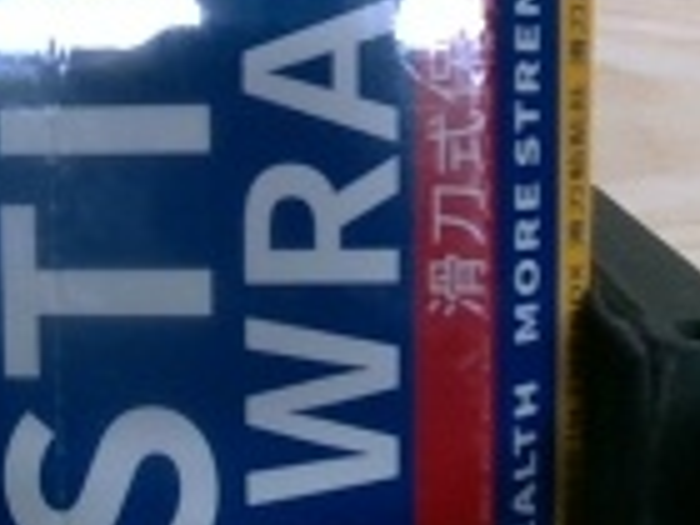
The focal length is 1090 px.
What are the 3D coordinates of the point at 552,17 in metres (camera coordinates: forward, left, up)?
(0.077, -0.013, 0.017)

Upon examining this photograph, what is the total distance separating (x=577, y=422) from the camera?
0.085 metres

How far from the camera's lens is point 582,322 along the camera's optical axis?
84 millimetres

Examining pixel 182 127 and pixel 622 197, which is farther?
pixel 622 197

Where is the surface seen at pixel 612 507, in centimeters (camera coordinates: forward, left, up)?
(8.4, -1.8, -1.7)

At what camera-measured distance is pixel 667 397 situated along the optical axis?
0.258ft

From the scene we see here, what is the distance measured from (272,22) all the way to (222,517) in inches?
1.34

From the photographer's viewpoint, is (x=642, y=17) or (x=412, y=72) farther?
(x=642, y=17)

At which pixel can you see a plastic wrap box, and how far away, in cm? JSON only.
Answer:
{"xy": [222, 192], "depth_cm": 7.3}

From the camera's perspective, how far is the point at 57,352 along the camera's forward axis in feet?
0.239

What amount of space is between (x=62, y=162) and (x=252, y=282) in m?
0.015

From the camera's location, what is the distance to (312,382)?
76 mm

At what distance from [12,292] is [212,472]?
0.061ft

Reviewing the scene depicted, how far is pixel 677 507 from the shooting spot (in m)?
0.081

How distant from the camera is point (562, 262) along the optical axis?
0.080 metres

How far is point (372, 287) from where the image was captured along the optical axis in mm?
76
